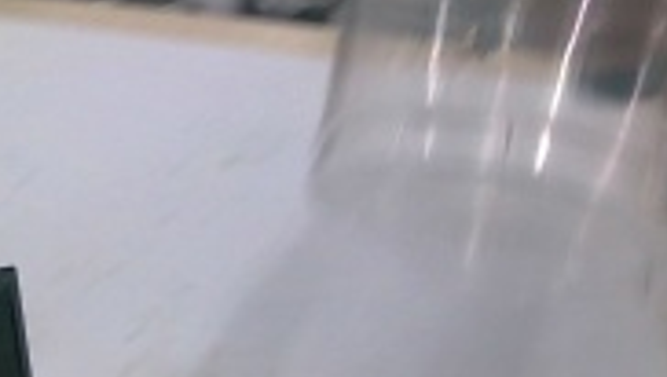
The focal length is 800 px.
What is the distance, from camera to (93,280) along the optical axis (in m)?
0.335

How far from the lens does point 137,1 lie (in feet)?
6.888

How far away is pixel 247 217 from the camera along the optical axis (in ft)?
1.264

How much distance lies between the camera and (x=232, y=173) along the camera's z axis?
0.425 metres

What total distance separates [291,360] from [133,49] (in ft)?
1.204

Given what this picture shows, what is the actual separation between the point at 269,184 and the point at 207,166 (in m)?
0.039

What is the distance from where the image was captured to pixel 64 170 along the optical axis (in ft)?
1.390

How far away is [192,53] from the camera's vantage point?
0.590 meters

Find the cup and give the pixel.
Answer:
(558, 31)

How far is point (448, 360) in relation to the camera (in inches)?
11.65

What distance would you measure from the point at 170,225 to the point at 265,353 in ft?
0.350

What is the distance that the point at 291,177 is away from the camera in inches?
16.57

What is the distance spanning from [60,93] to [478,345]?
0.336 m

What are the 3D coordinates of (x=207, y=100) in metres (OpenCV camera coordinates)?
(-0.079, -0.054, 0.510)

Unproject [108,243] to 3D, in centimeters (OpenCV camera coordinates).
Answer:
(-10.3, 2.6, 36.2)
